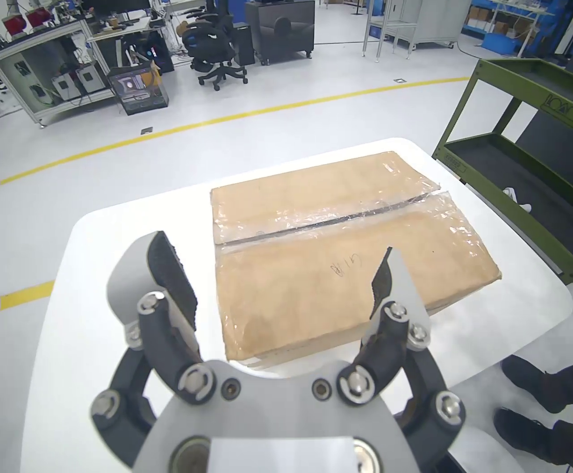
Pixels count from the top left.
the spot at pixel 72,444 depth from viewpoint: 27.5 cm
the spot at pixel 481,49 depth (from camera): 320.7 cm
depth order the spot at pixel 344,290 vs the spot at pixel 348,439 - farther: the spot at pixel 344,290
